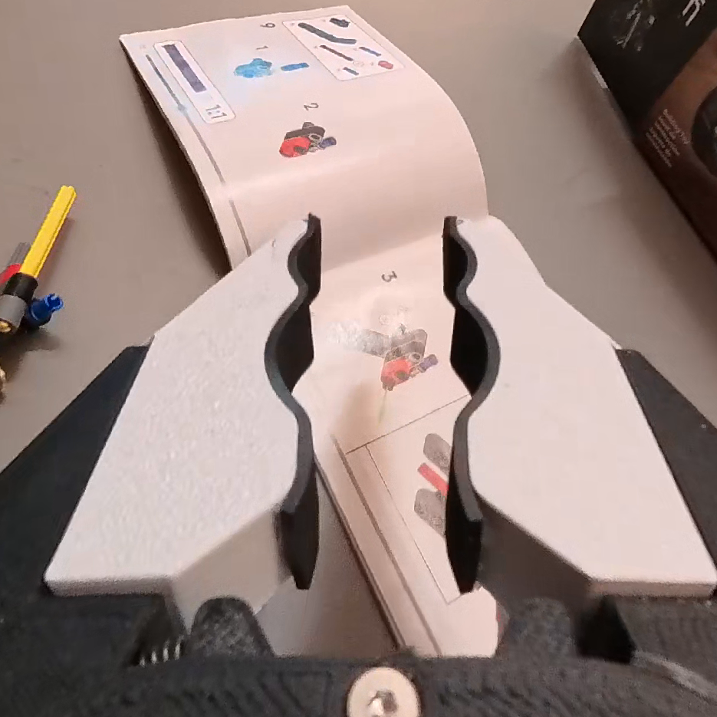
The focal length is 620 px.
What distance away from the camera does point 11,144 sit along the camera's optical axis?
8.26 inches

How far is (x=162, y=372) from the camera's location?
0.297 feet

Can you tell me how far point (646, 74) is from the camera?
0.252m

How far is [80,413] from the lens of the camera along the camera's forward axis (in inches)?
3.33

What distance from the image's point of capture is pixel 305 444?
0.080 m

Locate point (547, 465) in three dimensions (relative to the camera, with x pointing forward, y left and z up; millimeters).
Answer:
(76, -23, -12)

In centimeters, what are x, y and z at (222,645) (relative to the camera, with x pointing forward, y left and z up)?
(6.1, 1.2, -2.6)

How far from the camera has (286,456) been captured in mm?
79

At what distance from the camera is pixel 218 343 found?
0.095 metres

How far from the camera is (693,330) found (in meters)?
0.234

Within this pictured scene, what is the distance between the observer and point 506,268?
0.110 metres

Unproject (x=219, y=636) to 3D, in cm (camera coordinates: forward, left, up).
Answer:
(6.2, 1.3, -2.5)
